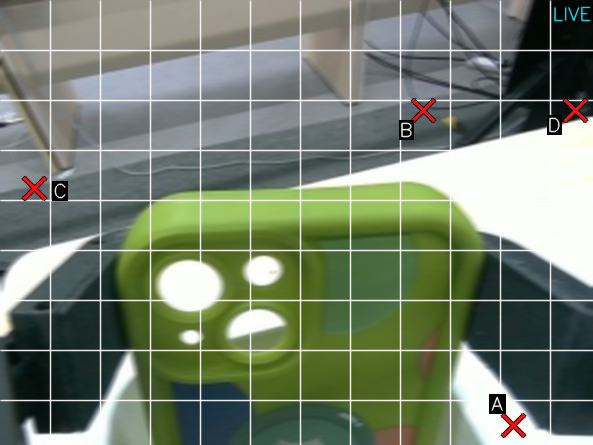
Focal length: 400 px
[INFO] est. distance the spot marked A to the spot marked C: 1.67 m
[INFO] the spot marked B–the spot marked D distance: 0.51 m
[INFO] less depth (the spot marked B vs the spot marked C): the spot marked C
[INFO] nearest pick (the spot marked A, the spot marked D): the spot marked A
